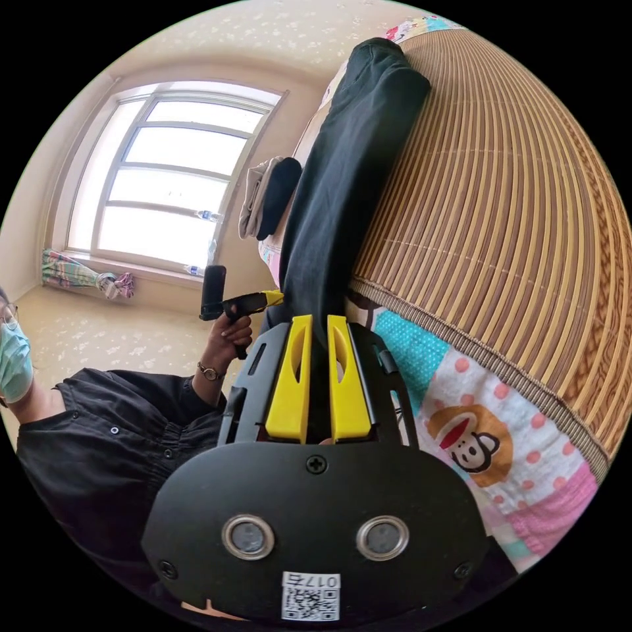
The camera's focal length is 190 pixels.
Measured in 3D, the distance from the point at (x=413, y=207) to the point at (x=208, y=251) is 1.703 meters.
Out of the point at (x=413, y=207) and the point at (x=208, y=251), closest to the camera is the point at (x=413, y=207).
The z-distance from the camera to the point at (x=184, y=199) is 1.186 meters.
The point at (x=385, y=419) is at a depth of 0.061 meters.
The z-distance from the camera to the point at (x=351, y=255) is 0.164 meters.
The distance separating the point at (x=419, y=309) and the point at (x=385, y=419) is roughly 0.082 meters.
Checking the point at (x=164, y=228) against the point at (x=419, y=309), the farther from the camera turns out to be the point at (x=164, y=228).
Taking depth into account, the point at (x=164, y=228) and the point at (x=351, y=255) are 1.906 meters apart.
